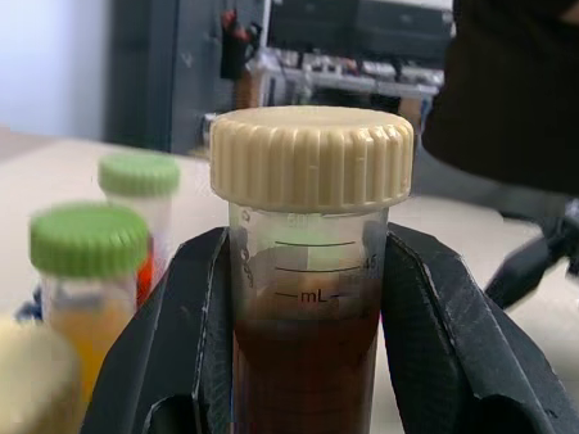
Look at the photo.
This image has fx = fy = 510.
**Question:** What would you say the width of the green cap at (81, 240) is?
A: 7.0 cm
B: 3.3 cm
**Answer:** B

